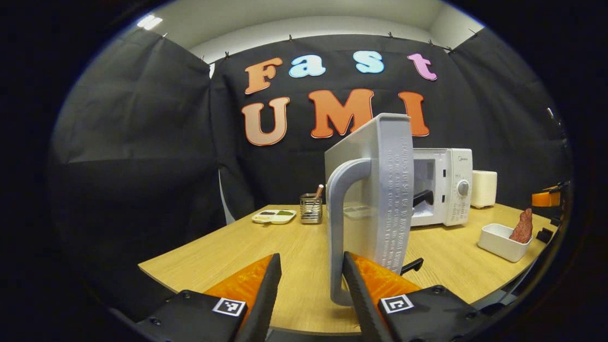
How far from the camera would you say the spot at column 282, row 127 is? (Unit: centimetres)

99.1 centimetres, roughly.

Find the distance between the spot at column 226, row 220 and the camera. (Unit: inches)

Approximately 41.9 inches.

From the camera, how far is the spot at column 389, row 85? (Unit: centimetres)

84.0 centimetres or so.

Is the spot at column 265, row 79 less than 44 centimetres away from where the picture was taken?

no

